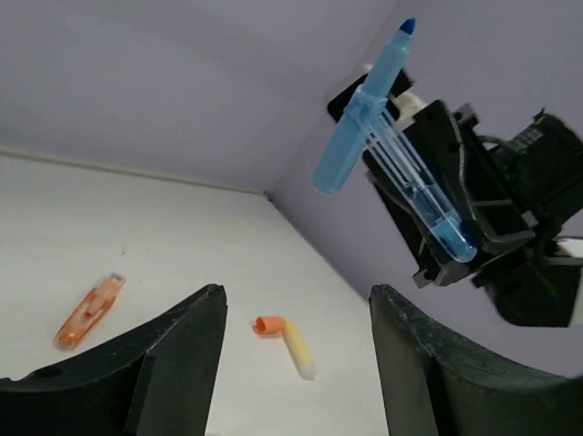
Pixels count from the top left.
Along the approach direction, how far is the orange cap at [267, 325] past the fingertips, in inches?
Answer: ~7.8 inches
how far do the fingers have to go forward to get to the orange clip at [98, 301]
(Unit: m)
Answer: ~0.154 metres
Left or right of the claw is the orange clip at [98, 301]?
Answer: left
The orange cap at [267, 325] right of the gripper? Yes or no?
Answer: no
